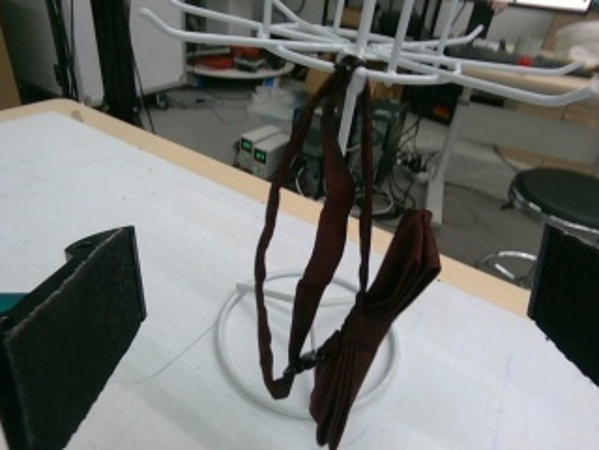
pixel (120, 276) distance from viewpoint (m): 0.081
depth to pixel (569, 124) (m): 1.574
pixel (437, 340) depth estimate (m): 0.310
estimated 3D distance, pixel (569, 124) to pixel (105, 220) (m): 1.748
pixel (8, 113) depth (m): 0.604
